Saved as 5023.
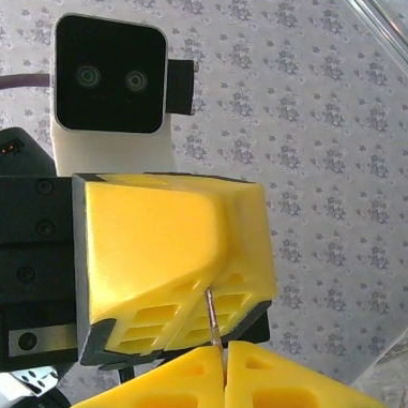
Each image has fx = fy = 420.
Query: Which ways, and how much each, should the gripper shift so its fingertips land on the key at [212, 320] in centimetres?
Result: About 0.3 cm to the left, 0.5 cm up and 0.9 cm forward.
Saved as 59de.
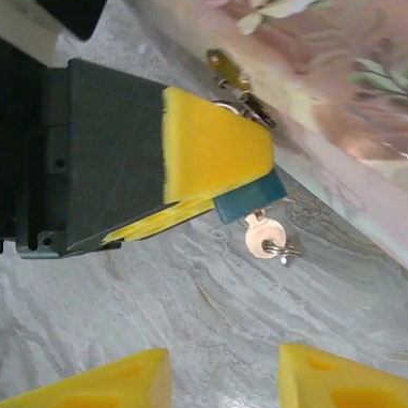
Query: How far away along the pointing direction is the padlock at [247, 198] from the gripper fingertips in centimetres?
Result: About 6.0 cm along the axis.
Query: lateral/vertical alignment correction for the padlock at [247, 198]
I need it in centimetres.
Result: Go 0.9 cm to the right and 1.5 cm up.
